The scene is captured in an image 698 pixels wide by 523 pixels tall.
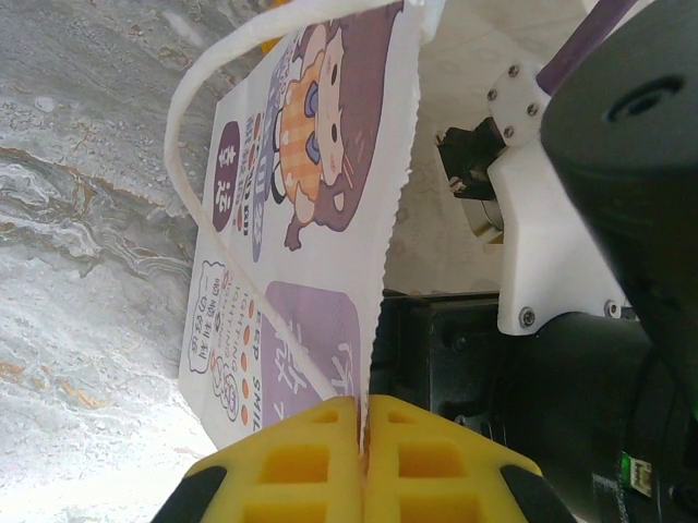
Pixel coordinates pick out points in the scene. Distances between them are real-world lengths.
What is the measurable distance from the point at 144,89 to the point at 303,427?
1.037ft

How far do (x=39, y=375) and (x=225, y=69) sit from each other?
0.842 feet

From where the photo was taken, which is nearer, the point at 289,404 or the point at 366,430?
the point at 366,430

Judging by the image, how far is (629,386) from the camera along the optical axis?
0.10m

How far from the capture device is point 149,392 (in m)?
0.30

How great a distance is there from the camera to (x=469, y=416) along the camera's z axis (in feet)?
0.41

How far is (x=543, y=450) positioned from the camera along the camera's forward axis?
11.1cm

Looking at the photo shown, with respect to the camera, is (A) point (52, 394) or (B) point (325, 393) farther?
(A) point (52, 394)

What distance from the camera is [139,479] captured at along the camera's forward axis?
0.30 m

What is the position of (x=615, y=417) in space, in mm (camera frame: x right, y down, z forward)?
(60, 36, 97)

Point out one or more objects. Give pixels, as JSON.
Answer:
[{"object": "cord handle", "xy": [209, 61]}]

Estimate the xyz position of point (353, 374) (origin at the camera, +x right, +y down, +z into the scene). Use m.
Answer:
(0.000, 0.026, 0.099)

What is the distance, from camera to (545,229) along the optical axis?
13.0 cm

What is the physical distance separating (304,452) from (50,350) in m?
0.28

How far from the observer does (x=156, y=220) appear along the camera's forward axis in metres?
0.31

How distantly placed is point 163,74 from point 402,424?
13.02 inches

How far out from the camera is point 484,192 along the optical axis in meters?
0.15

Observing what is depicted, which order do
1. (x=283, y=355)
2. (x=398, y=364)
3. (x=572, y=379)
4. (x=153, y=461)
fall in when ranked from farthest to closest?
(x=153, y=461) → (x=283, y=355) → (x=398, y=364) → (x=572, y=379)
